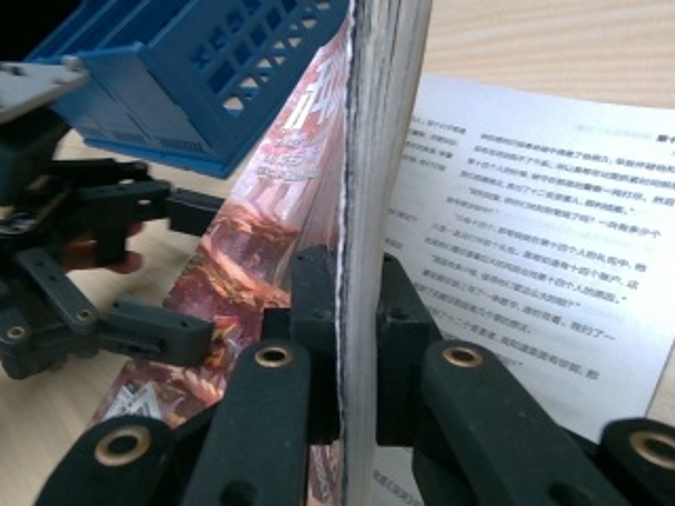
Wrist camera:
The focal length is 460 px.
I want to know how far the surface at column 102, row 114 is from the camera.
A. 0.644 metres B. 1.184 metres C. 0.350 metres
C
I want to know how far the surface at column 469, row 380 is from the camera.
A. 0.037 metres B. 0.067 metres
B
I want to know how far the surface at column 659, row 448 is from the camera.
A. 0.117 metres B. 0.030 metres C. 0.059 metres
C
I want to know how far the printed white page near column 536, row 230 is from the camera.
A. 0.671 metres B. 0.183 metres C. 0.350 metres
B
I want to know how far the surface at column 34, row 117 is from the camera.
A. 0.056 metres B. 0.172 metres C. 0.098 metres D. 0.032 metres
B
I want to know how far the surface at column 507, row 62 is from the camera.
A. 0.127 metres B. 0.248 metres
B
